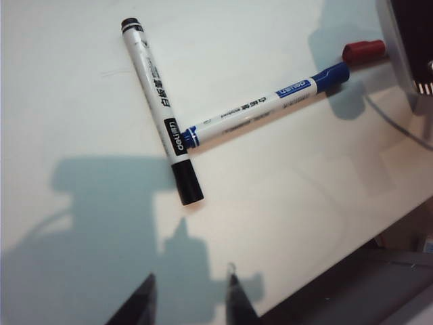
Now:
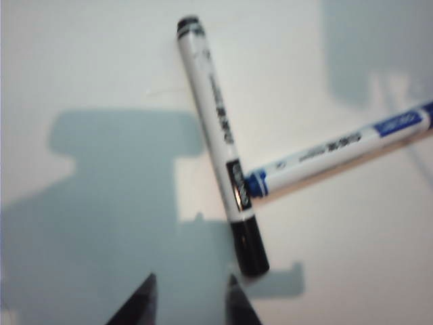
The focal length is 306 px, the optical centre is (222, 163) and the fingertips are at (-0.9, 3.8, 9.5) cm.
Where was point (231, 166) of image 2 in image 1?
[168, 122]
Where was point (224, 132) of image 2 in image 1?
[162, 98]
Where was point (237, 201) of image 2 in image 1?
[174, 148]
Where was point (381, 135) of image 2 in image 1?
[281, 97]
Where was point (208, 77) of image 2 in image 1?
[146, 59]
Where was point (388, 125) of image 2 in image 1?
[286, 90]
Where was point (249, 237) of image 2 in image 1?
[186, 175]
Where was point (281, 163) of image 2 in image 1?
[207, 120]
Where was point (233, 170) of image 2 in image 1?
[170, 125]
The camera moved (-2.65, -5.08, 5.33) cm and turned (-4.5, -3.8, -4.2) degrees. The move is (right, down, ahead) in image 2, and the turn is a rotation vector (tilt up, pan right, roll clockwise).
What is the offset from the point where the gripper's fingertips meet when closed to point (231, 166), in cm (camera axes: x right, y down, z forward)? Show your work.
In image 1: (168, 122)
Lens distortion: small
Corrected for the turn = (168, 122) rotated by (4.5, 3.8, 4.2) degrees = (192, 95)
Disparity in y = 95 - 166 = -71 px
Pixels from centre = 95 - 163 = -68 px
Depth = (focal length × move down - pixels from centre × move ahead) / disparity = (306 × (-5.08) - (-68) × 5.33) / (-71) = (-1554.48 - (-362.44)) / (-71) = -1192.04 / (-71) = 16.8 cm
Right of the camera = (x - centre x) × depth / focal length = (231 - 222) × 16.8 / 306 = 0.5 cm
Down from the camera = (y - centre y) × depth / focal length = (166 - 163) × 16.8 / 306 = 0.2 cm
From the fingertips = (right, down, depth) - fingertips = (0.5, 0.2, 16.8) - (-0.9, 3.8, 9.5) = (1.4, -3.6, 7.3) cm
Between the fingers? no
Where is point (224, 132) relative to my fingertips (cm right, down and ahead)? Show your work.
In image 1: (162, 98)
Lens distortion: small
Corrected for the turn = (162, 98) rotated by (4.5, 3.8, 4.2) degrees = (188, 70)
Disparity in y = 70 - 132 = -62 px
Pixels from centre = 70 - 163 = -93 px
Depth = (focal length × move down - pixels from centre × move ahead) / disparity = (306 × (-5.08) - (-93) × 5.33) / (-62) = (-1554.48 - (-495.69)) / (-62) = -1058.79 / (-62) = 17.1 cm
Right of the camera = (x - centre x) × depth / focal length = (224 - 222) × 17.1 / 306 = 0.1 cm
Down from the camera = (y - centre y) × depth / focal length = (132 - 163) × 17.1 / 306 = -1.7 cm
From the fingertips = (right, down, depth) - fingertips = (0.1, -1.7, 17.1) - (-0.9, 3.8, 9.5) = (1.0, -5.5, 7.6) cm
Between the fingers? no
